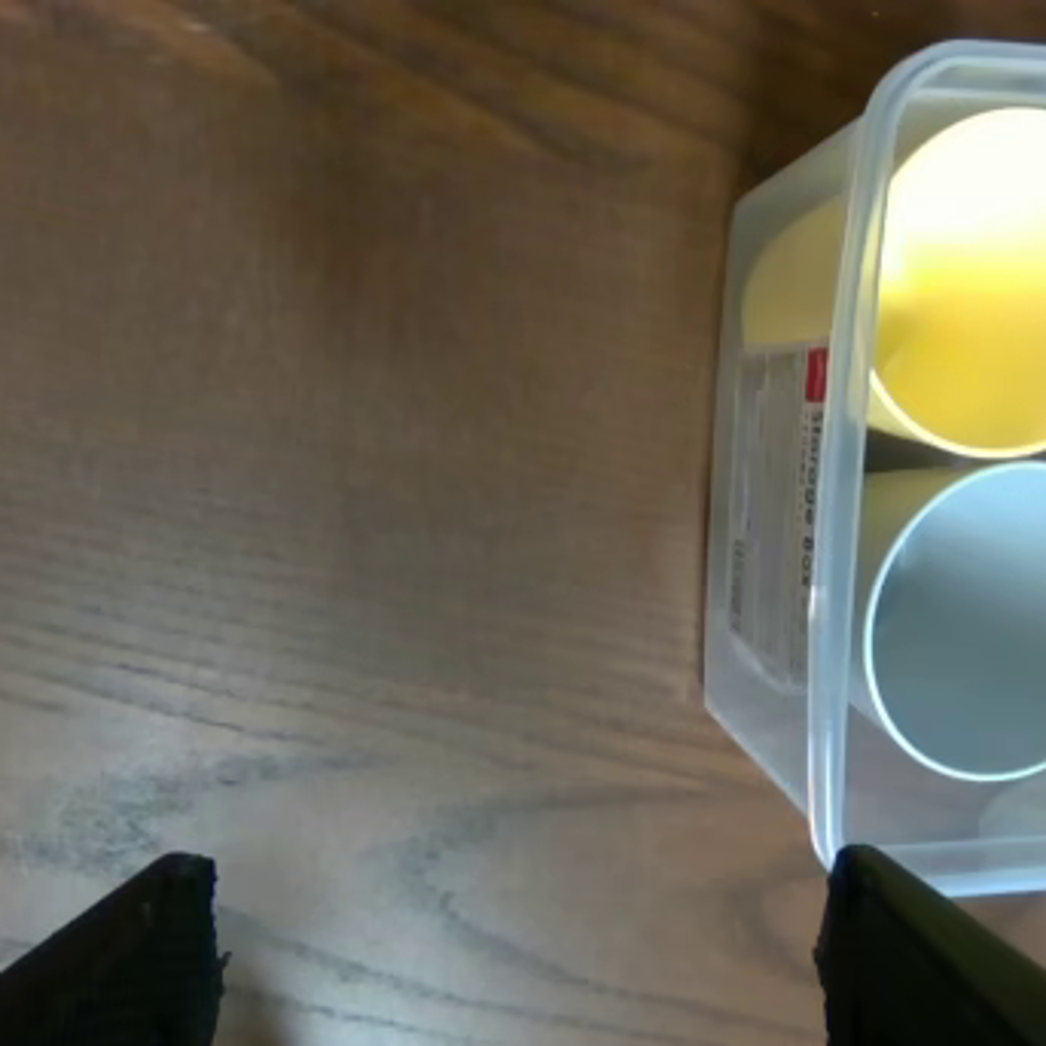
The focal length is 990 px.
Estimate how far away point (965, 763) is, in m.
0.241
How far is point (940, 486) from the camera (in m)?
0.232
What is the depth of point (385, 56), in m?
0.270
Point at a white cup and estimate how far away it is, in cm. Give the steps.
Position in the image: (1001, 559)
Edges: (1001, 465), (1001, 779)
Apparent size = 779 - 465 = 314 px
Physical size ≈ 7.7 cm
Depth = focal length * physical size / apparent size = 990 * 7.7 / 314 = 24.3 cm
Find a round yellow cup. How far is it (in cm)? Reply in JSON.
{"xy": [1023, 233], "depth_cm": 24.9}
